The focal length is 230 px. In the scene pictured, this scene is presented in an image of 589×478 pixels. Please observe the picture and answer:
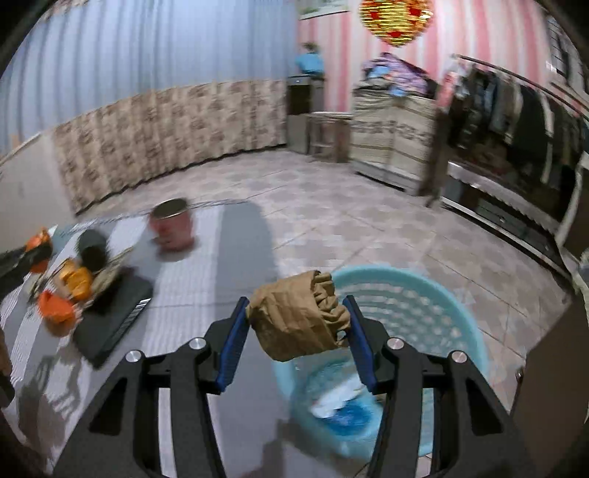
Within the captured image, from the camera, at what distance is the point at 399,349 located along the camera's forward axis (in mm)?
70

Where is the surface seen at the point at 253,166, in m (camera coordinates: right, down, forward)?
(-0.450, -0.789, 2.283)

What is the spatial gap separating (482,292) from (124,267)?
1415 mm

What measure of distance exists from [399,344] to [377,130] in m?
2.061

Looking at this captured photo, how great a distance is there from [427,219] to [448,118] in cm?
91.1

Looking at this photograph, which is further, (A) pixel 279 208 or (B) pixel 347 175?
(B) pixel 347 175

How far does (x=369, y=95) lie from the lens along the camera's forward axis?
1.611 meters

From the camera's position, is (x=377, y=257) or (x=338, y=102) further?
(x=338, y=102)

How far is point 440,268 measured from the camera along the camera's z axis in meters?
1.033

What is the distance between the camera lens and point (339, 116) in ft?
7.150

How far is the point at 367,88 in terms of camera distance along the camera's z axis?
5.228 ft

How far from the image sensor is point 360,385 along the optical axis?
13.55 inches

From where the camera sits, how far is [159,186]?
1905 millimetres

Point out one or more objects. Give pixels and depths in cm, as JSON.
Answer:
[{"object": "blue basket", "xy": [434, 294], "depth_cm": 27.0}]

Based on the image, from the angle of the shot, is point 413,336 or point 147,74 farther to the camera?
point 147,74

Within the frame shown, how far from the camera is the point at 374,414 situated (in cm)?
30.5

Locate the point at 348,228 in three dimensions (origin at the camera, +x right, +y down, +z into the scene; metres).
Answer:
(0.316, -0.074, 1.326)

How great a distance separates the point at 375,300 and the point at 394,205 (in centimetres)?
147.2
